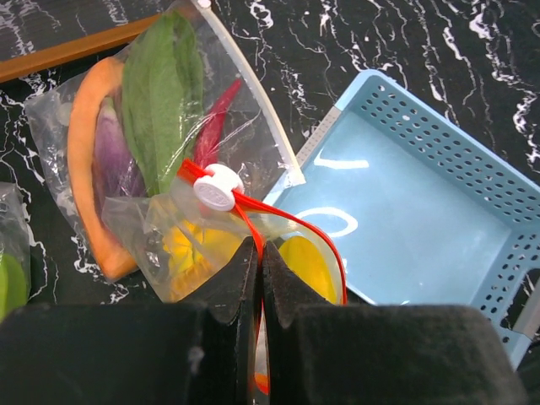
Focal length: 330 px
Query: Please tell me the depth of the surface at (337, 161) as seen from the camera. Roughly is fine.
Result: 42 cm.
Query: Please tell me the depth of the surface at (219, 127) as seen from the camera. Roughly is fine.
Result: 37 cm.
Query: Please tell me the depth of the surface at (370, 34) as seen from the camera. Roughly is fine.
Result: 46 cm.
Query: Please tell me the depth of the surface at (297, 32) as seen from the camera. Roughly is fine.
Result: 45 cm.
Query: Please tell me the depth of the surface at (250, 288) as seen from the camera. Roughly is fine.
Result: 9 cm.
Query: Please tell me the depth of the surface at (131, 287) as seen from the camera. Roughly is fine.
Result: 38 cm.
